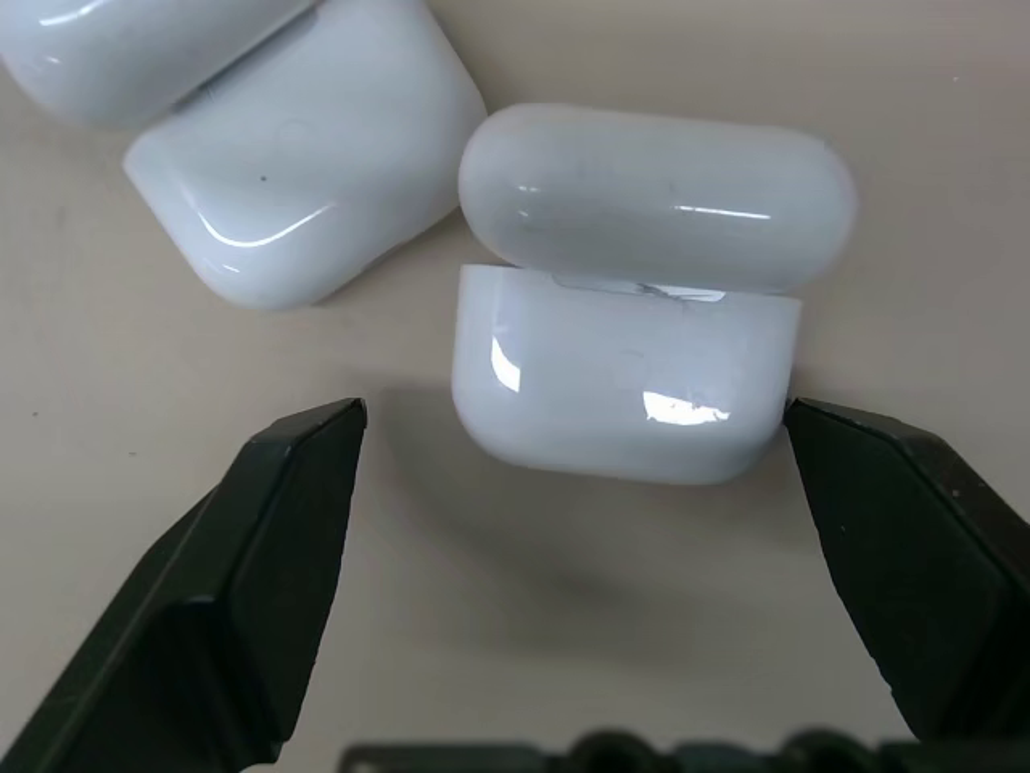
Please report the distance between the lens and the white case. (in m) Tell me briefly. -> Close to 0.084m.
Determine whether the white case is narrower than 0.031m. -> Nope.
